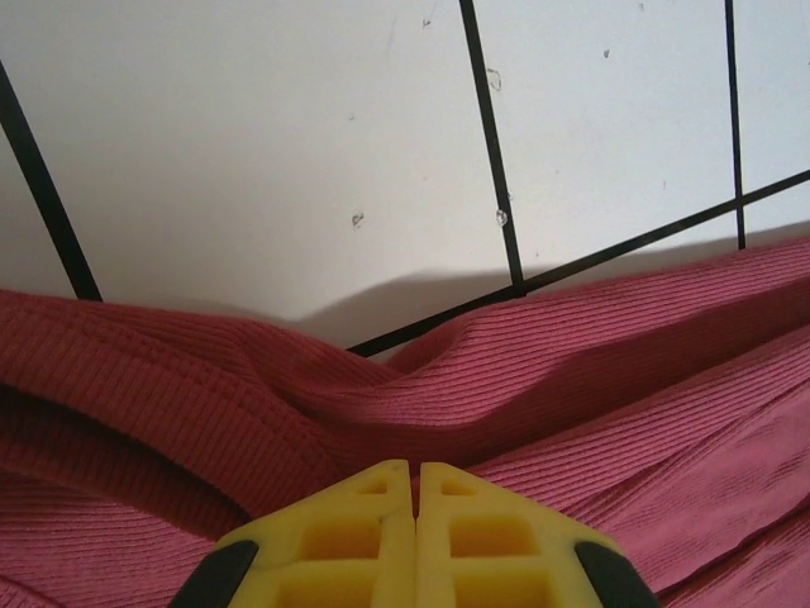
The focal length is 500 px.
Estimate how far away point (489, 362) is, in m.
0.123
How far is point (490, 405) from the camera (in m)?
0.125
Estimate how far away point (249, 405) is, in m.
0.096
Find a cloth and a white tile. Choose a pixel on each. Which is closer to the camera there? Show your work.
Cloth: at (639, 404), depth ≈ 13.5 cm
White tile: at (220, 139), depth ≈ 10.4 cm
Compare the depths: 10.4 < 13.5
Closer to the camera: white tile
